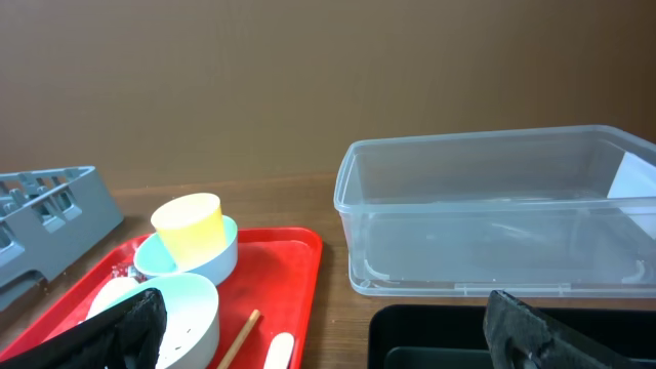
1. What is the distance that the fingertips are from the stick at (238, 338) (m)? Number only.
0.247
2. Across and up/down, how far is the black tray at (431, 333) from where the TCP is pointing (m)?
0.086 to the right; 0.152 down
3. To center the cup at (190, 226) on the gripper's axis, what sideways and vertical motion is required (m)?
0.141 to the left; 0.112 down
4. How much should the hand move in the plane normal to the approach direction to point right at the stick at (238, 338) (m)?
0.080 to the left; 0.184 down
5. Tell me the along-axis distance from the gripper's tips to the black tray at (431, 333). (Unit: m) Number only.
0.123
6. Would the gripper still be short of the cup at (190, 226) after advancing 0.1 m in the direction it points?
yep
